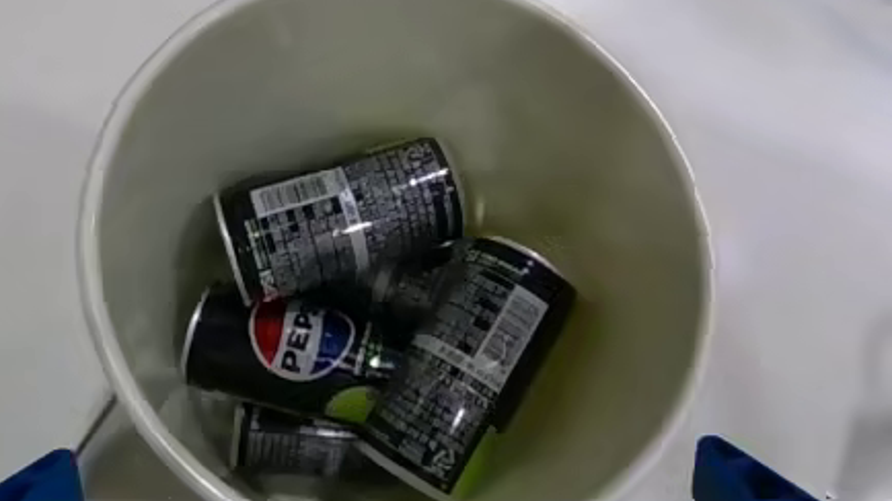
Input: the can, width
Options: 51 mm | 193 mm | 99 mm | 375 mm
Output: 51 mm
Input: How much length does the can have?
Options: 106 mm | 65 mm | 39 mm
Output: 106 mm
